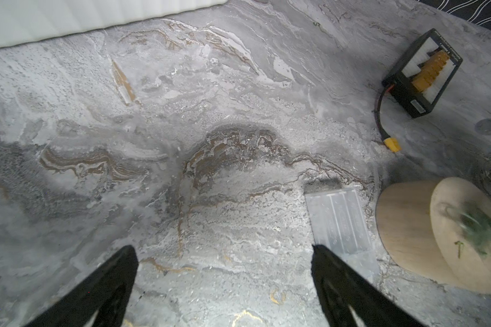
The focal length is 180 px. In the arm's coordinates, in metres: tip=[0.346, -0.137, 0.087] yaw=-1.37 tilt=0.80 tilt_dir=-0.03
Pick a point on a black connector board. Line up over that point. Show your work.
Black connector board: at (417, 101)
Going straight down, the gripper lands at: (205, 240)
Gap right in the image ≈ 0.278 m
Gap up in the image ≈ 0.157 m
Image right, in the arm's axes = (cos(yaw), sin(yaw)) = (cos(-1.37), sin(-1.37)) = (0.199, -0.980)
Image up, in the arm's axes = (-sin(yaw), cos(yaw)) = (0.980, 0.199)
Move = gap right × image right + gap up × image up = 0.278 × (0.199, -0.980) + 0.157 × (0.980, 0.199) = (0.209, -0.241) m
New position = tip + move = (0.346, -0.137) + (0.209, -0.241) = (0.555, -0.378) m
Length of the move = √(0.209² + (-0.241)²) = 0.319 m
Already lined up (within 0.02 m)? 0.319 ≥ 0.02, so no
